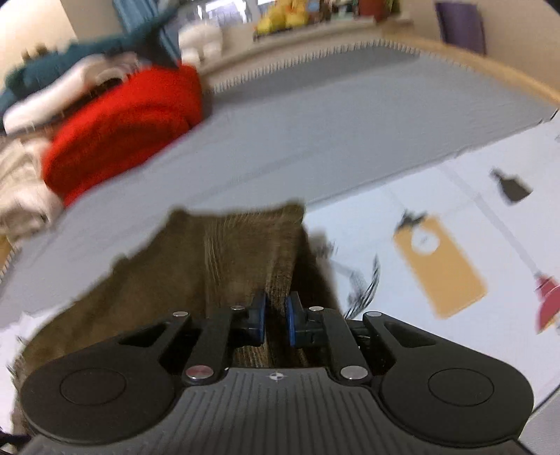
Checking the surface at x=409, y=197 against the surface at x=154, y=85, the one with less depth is the surface at x=409, y=197.
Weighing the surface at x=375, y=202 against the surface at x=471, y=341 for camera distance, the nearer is the surface at x=471, y=341.
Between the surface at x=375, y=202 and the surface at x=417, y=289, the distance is 13 centimetres.
